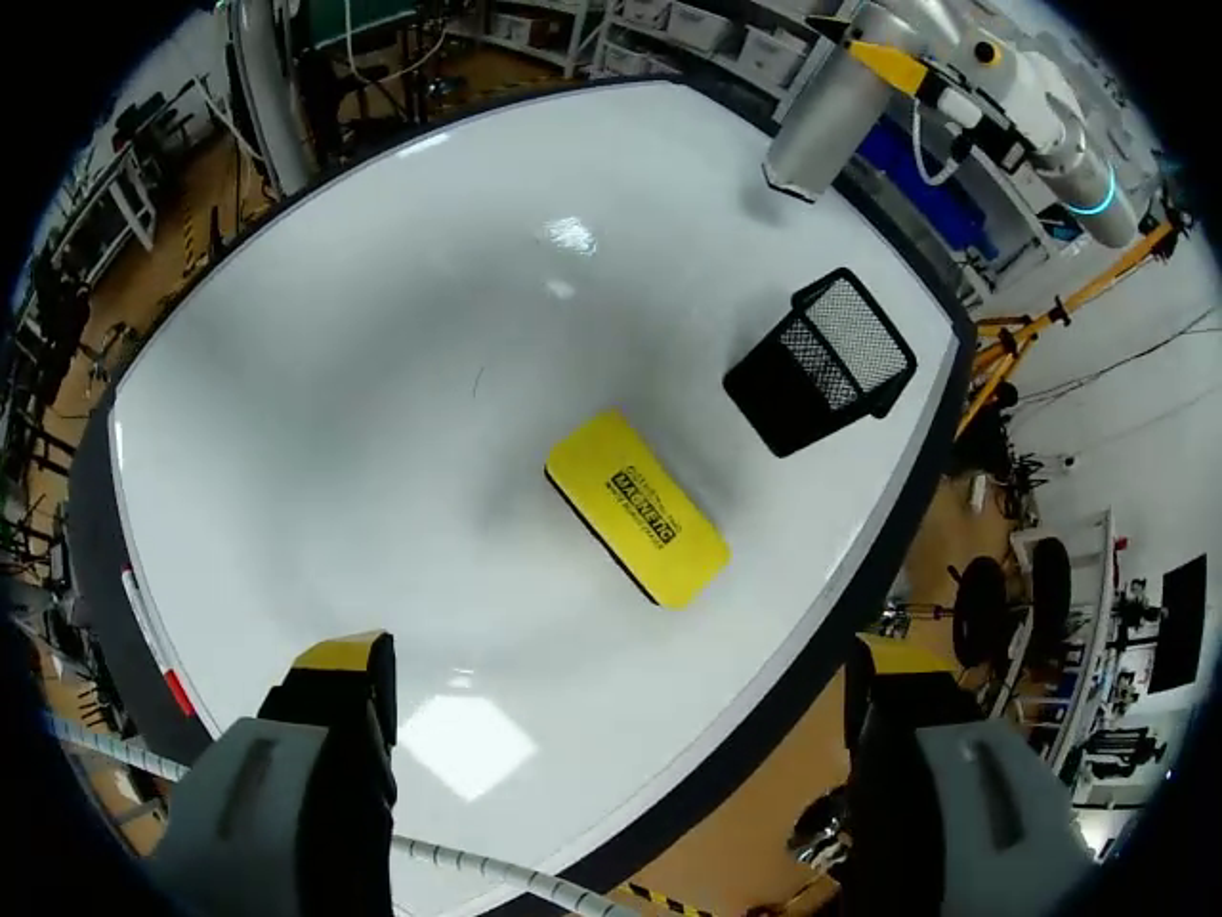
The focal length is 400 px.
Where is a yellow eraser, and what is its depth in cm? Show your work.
Position in the image: (604, 469)
Endpoints: (573, 433), (701, 588)
Apparent span = √((701 - 573)² + (588 - 433)²) = 201 px
True span ≈ 10.9 cm
Distance from the camera = focal length · true span / apparent span = 400 · 10.9 / 201 = 21.7 cm
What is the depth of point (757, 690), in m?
0.225
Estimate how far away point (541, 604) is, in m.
0.213
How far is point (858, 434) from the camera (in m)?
0.294
